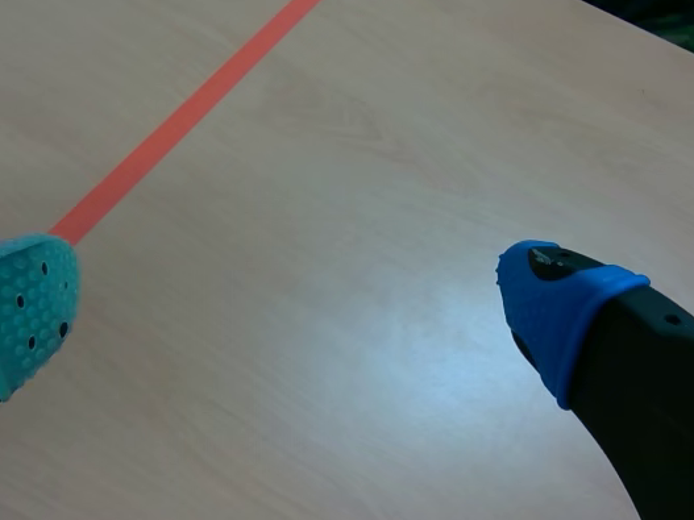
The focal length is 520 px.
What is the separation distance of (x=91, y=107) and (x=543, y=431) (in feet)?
1.266

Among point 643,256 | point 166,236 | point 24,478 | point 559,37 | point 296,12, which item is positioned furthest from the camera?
point 559,37

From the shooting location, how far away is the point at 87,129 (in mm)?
363

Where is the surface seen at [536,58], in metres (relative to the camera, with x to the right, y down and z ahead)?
(0.180, -0.191, 0.484)

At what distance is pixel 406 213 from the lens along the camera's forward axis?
1.253 feet

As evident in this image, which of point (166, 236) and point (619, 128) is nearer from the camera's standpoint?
point (166, 236)

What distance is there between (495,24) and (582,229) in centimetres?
22.8

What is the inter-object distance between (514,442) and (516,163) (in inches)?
8.64

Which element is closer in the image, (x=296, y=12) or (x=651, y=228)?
(x=651, y=228)

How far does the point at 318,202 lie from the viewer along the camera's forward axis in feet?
1.221

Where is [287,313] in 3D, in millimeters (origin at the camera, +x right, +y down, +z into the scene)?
(-38, 34, 332)

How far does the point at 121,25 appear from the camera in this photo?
0.412 m

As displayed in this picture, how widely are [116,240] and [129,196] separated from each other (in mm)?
34

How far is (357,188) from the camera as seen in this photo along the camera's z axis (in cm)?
38.3

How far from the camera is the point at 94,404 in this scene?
288mm

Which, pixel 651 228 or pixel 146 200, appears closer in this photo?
pixel 146 200

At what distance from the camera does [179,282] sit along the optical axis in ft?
1.074

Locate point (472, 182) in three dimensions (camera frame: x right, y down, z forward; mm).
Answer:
(98, -61, 405)

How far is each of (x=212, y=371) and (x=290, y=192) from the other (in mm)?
137

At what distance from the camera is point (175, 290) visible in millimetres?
325

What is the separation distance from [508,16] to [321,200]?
0.298 meters

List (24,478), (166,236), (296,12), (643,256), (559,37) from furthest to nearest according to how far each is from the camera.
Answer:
(559,37), (296,12), (643,256), (166,236), (24,478)

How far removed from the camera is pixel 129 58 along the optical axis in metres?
0.398
